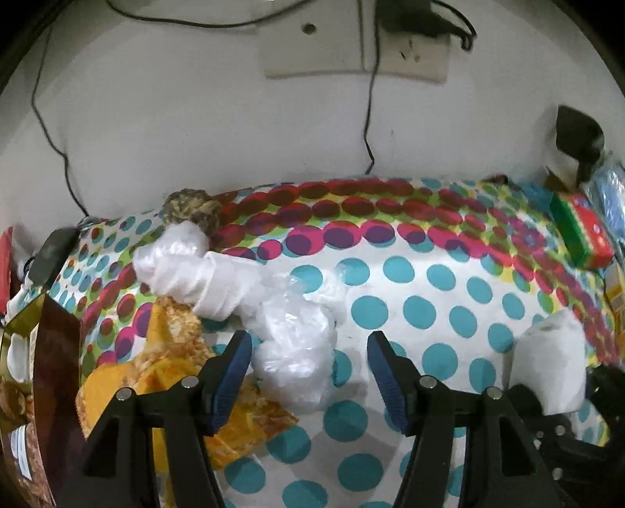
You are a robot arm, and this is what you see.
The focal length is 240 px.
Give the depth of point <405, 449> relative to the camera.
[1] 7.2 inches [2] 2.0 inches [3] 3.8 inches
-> [3]
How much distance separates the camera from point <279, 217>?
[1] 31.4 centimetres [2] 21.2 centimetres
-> [2]
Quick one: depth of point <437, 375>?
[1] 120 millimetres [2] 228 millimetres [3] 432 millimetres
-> [1]
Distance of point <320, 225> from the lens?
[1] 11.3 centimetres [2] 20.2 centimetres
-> [2]
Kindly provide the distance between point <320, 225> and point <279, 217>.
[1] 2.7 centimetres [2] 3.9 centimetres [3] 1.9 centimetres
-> [2]
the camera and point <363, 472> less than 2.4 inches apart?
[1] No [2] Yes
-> [1]
